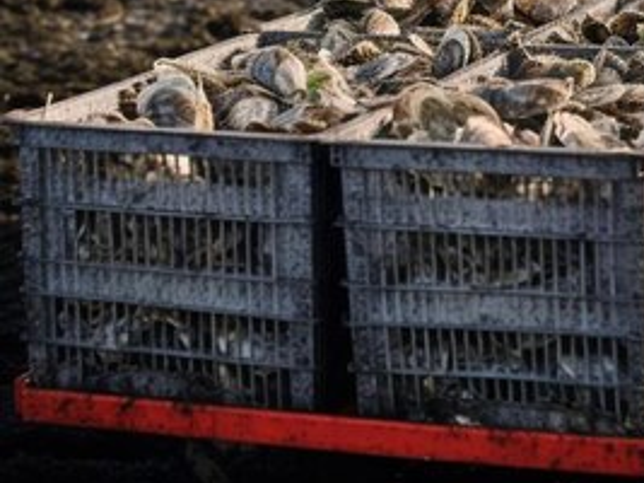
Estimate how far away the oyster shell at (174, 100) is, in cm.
385.7
